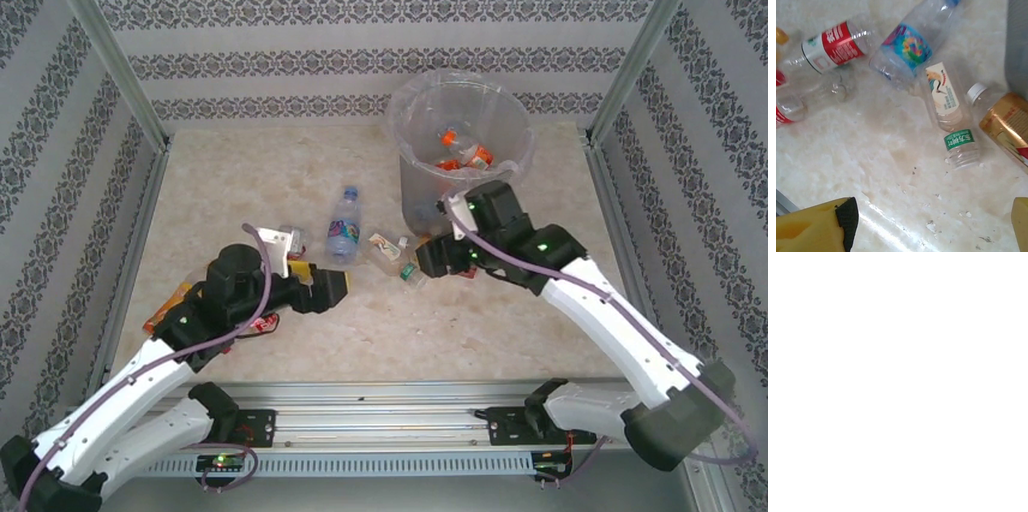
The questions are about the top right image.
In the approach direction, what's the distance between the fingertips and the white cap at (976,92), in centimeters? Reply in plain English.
The forward offset of the white cap at (976,92) from the gripper's fingertips along the approach axis is 21.0 centimeters.
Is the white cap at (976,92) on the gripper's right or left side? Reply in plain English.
The side of the gripper that the white cap at (976,92) is on is the right.
